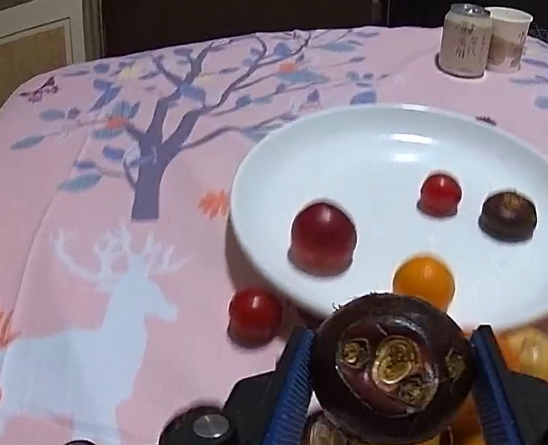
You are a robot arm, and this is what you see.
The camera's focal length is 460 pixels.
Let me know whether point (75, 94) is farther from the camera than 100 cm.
No.
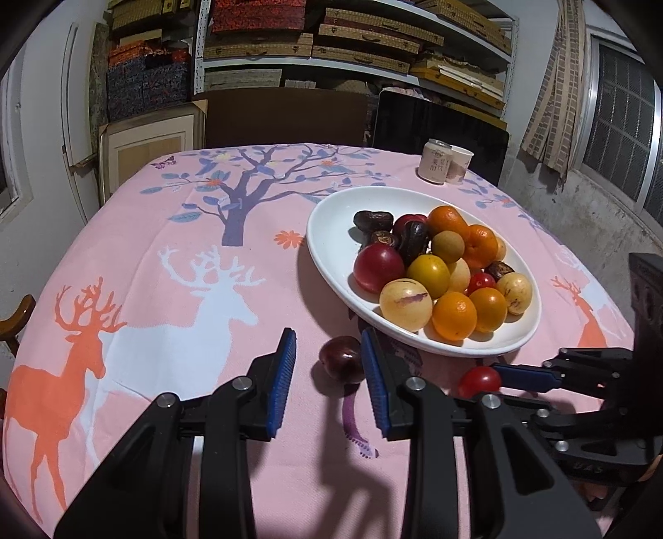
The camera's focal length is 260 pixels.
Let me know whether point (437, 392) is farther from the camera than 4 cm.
Yes.
